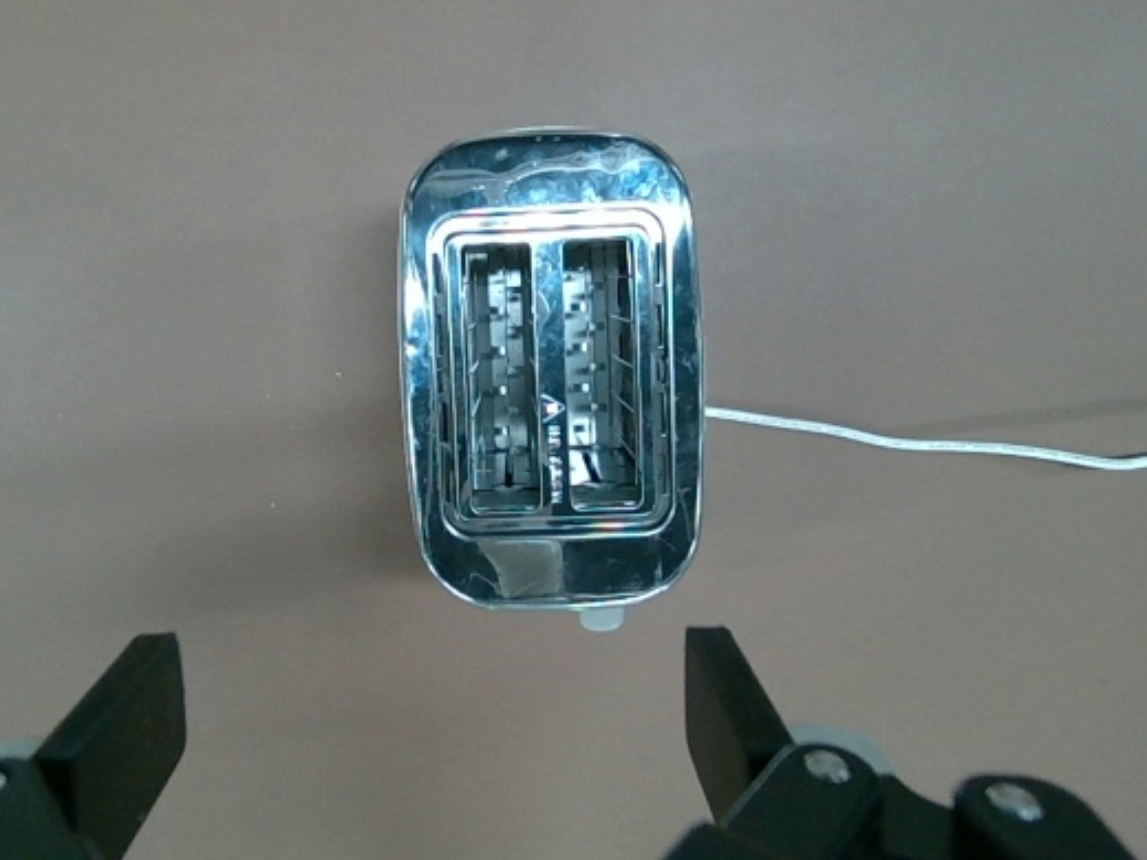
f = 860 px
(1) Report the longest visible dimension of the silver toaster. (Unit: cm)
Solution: 24.6 cm
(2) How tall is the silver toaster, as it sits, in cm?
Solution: 18.2 cm
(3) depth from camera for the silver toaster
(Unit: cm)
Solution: 43.5 cm
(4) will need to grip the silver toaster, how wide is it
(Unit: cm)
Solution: 15.4 cm
